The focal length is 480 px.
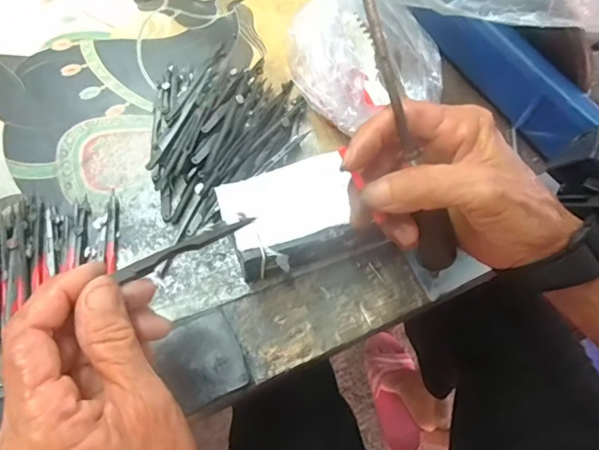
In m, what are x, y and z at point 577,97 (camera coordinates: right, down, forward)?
(0.199, -0.092, 0.343)

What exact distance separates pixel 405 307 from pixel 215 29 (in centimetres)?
31.0

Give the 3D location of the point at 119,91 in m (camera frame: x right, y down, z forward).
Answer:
(-0.159, -0.118, 0.419)

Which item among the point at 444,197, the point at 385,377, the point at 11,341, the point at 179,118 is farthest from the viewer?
the point at 385,377

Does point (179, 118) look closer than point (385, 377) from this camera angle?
Yes

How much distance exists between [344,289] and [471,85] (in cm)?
22.9

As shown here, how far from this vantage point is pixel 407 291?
1.192 feet

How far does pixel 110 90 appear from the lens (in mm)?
418

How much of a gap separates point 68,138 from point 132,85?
74 mm

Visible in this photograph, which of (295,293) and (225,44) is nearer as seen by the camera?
(295,293)

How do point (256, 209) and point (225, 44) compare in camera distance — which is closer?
point (256, 209)

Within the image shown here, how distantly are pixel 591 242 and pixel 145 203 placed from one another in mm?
303

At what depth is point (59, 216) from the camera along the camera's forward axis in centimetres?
36.2

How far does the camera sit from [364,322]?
352 mm

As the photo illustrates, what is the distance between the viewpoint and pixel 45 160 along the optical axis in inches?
15.41

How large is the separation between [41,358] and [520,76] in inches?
14.58

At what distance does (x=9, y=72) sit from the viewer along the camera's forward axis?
1.380ft

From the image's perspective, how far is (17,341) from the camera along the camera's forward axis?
0.564 ft

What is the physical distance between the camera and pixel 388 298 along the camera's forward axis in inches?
14.24

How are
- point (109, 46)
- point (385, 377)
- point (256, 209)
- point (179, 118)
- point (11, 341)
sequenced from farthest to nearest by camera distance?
point (385, 377), point (109, 46), point (179, 118), point (256, 209), point (11, 341)

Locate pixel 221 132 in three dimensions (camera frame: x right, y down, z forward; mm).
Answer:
(-64, -75, 386)

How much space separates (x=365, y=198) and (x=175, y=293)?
17.4cm

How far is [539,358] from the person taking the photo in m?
0.46
